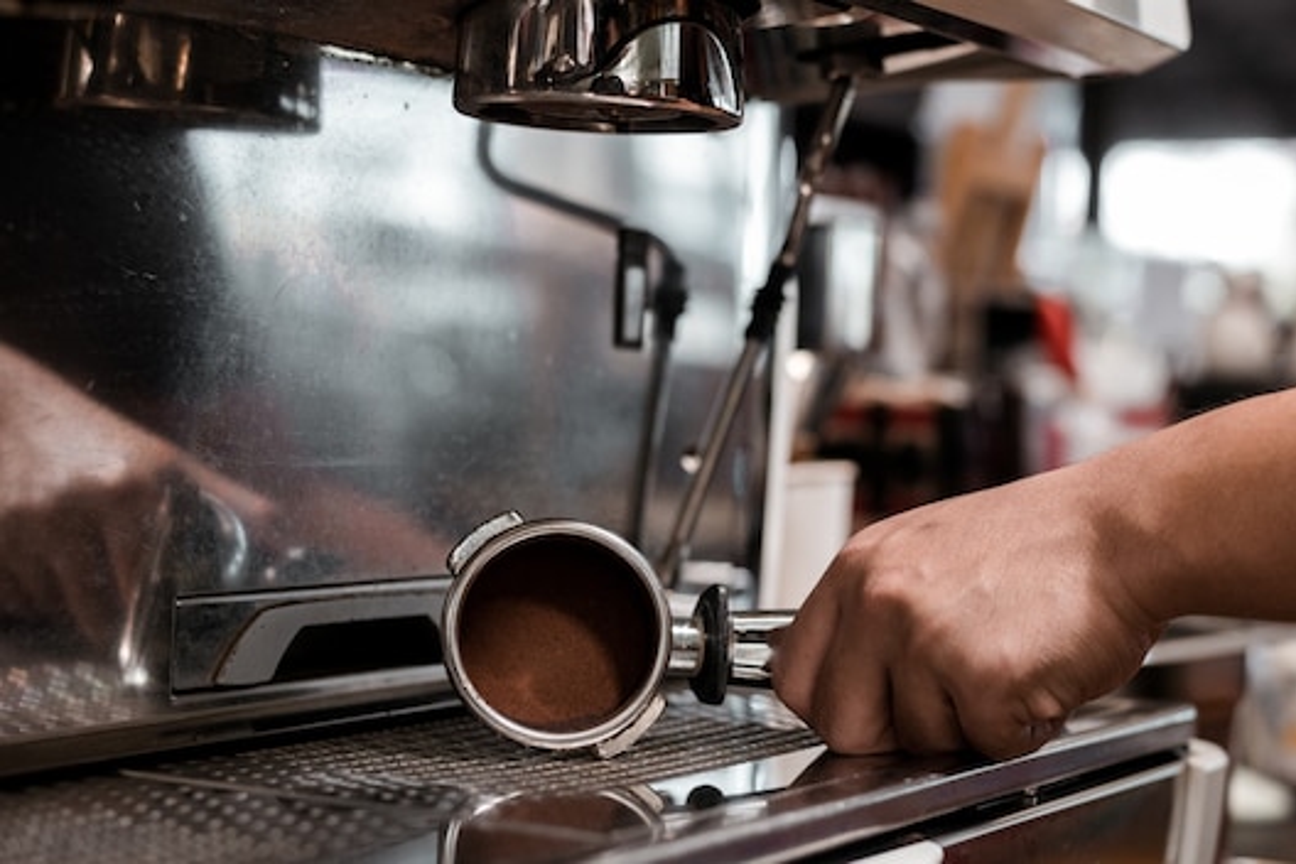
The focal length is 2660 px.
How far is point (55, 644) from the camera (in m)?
0.811
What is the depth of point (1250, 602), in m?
0.783
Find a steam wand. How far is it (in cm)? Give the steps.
Position in the image: (759, 322)
Endpoints: (666, 582), (848, 72)
Size in the image = sqrt((848 - 666)^2 + (582 - 72)^2) = 542 px
Physical size ≈ 20.0 cm
Distance from the camera = focal length * physical size / size in the image = 2660 * 20.0 / 542 = 98.2 cm
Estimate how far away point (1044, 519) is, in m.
0.814
